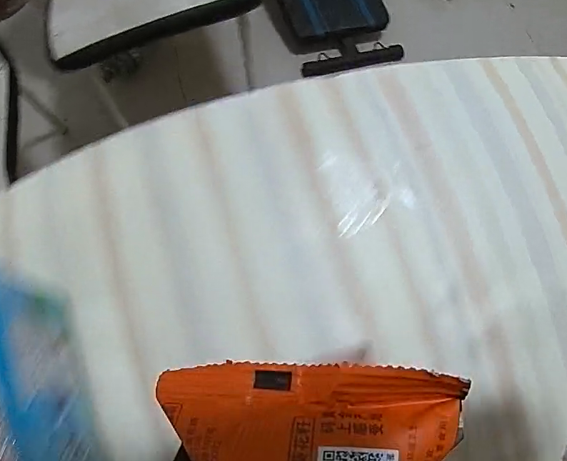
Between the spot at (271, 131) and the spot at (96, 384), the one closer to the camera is the spot at (96, 384).
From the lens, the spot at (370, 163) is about 0.307 meters away.
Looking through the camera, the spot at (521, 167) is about 0.310 meters away.
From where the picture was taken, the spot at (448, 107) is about 0.324 meters away.
